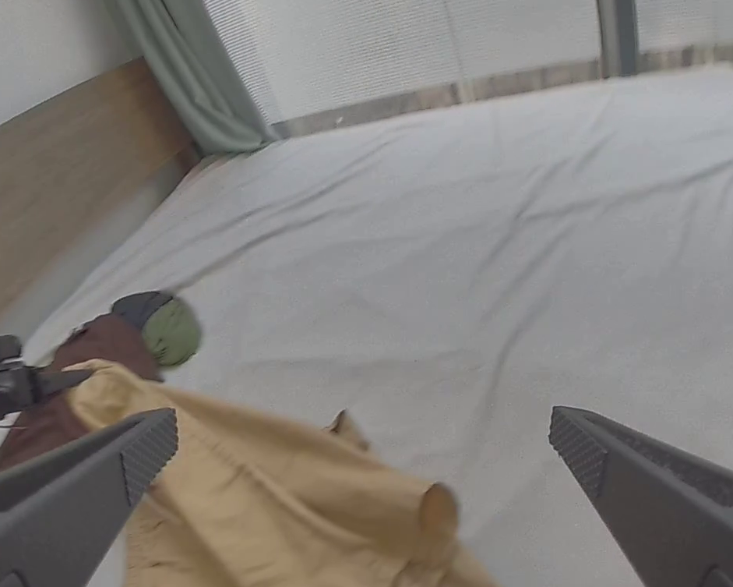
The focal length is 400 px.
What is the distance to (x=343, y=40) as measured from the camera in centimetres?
123.5

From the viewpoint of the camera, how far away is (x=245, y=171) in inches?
49.84

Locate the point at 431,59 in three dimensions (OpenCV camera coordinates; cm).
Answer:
(23.1, -79.4, 122.5)

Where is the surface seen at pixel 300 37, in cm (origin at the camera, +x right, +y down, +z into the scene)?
(-24.3, -91.1, 125.0)

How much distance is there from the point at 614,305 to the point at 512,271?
0.527ft

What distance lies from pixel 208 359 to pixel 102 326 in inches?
10.45

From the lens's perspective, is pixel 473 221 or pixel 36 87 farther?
pixel 36 87

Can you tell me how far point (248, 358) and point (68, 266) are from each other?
83.8 centimetres

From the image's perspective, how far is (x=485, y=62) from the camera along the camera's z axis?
1.193m

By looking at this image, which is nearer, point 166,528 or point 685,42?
point 166,528

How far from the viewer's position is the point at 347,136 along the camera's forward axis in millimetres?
1249

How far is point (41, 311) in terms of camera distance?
968 millimetres

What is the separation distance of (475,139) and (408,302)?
570mm

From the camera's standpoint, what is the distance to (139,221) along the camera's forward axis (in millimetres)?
1313

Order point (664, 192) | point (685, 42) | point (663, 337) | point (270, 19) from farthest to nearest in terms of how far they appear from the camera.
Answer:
point (270, 19), point (685, 42), point (664, 192), point (663, 337)

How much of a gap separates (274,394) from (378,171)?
63.8cm

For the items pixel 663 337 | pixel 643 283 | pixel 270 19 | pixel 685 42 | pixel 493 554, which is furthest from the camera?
pixel 270 19

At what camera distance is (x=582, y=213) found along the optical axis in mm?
637

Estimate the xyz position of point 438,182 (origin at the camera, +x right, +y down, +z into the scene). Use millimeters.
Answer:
(160, -243, 861)

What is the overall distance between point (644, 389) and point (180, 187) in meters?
1.441

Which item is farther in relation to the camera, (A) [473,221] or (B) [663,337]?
(A) [473,221]

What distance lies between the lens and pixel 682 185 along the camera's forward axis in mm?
595

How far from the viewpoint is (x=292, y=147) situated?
1321 mm
